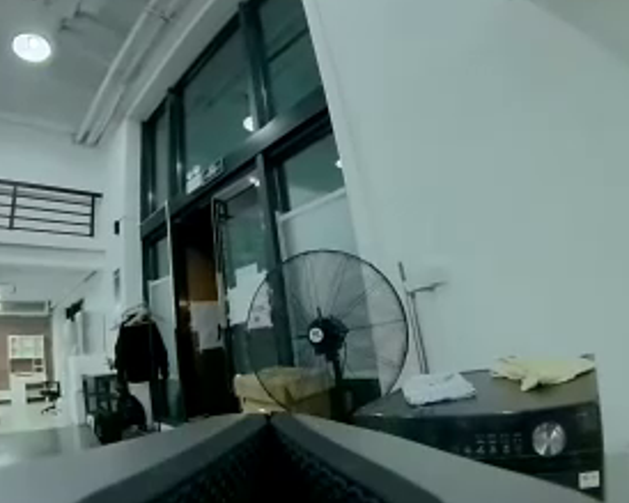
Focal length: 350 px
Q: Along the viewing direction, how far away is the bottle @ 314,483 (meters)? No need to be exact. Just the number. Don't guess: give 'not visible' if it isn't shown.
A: not visible
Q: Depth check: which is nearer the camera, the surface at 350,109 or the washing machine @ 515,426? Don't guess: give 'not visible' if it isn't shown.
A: washing machine @ 515,426
